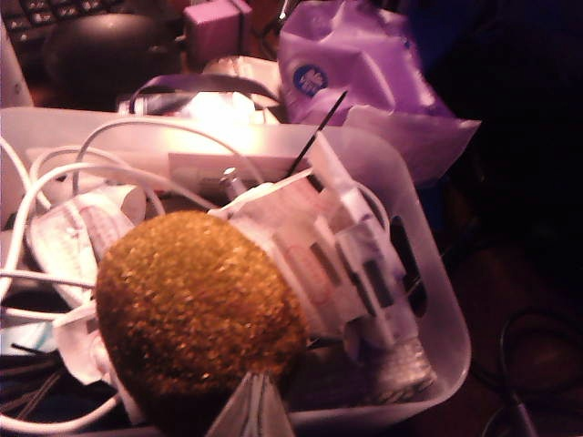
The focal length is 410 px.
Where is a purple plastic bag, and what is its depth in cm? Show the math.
Position in the image: (351, 45)
Edge pixels: (280, 34), (473, 132)
Span in the image = √((473 - 280)² + (132 - 34)²) = 216 px
Real span ≈ 15.7 cm
Distance = focal length · real span / span in the image = 410 · 15.7 / 216 = 29.8 cm
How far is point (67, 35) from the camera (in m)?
0.29
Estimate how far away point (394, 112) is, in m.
0.24
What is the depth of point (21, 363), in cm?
15.3
